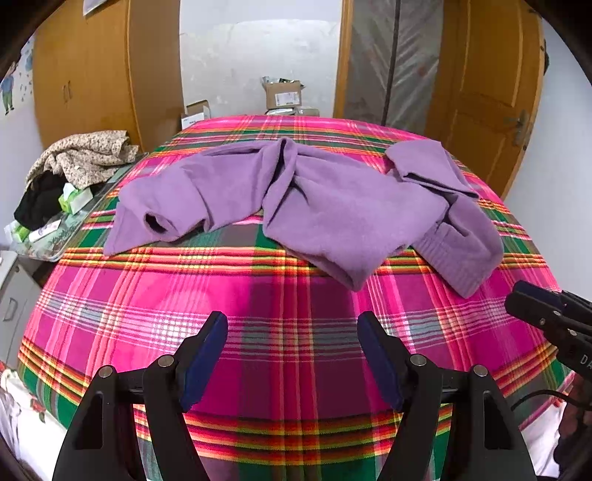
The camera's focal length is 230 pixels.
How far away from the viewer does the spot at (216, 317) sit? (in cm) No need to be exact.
about 11 cm
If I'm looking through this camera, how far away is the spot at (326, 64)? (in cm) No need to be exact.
about 98 cm
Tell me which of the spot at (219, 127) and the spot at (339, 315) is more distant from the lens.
the spot at (219, 127)
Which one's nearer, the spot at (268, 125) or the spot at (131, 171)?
the spot at (131, 171)
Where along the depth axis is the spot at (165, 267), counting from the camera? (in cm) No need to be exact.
about 19 cm
